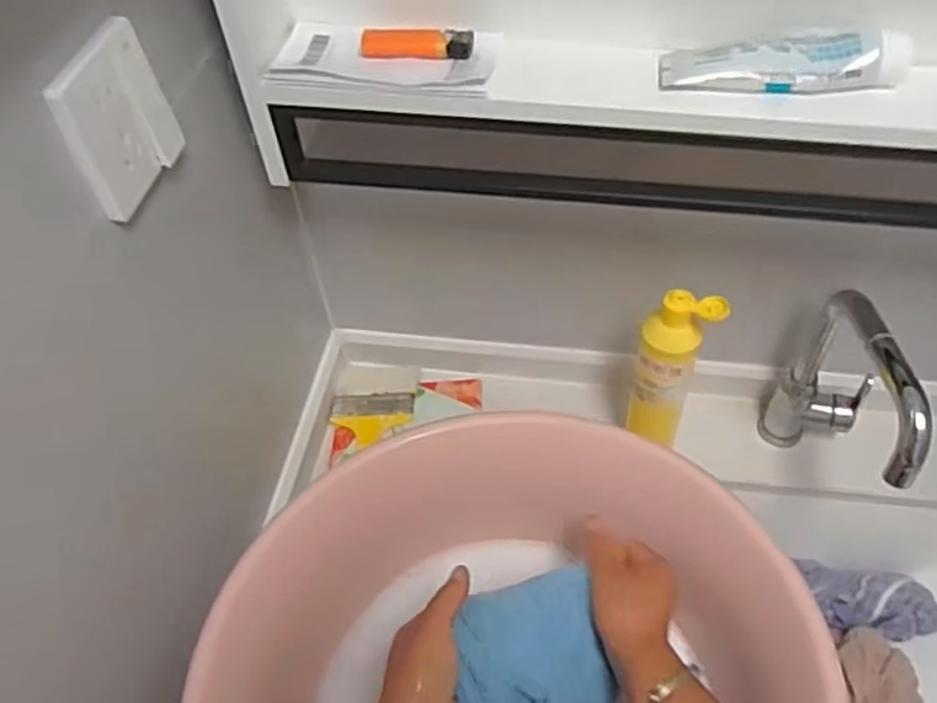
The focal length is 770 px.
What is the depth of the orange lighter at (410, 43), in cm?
56.3
